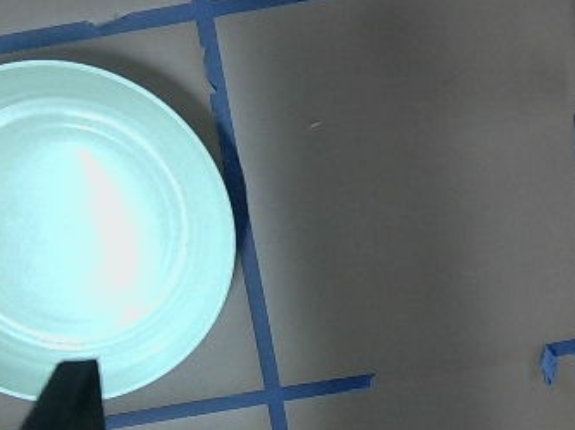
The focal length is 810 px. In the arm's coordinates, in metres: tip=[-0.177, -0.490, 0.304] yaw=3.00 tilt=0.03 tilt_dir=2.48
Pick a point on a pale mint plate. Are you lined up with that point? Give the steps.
Pale mint plate: pixel (54, 212)
Spot straight below the gripper: (300, 132)
Gap right in the image ≈ -0.141 m
Gap up in the image ≈ -0.043 m
Image right, in the arm's axes = (cos(yaw), sin(yaw)) = (cos(3.00), sin(3.00)) = (-0.990, 0.141)
Image up, in the arm's axes = (-sin(yaw), cos(yaw)) = (-0.141, -0.990)
Move = gap right * image right + gap up * image up = -0.141 * (-0.990, 0.141) + (-0.043) * (-0.141, -0.990) = (0.146, 0.023) m
New position = tip + move = (-0.177, -0.490) + (0.146, 0.023) = (-0.031, -0.467) m
Length of the move = sqrt(0.146^2 + 0.023^2) = 0.148 m
Lined up (within 0.02 m)? 0.148 >= 0.02, so no
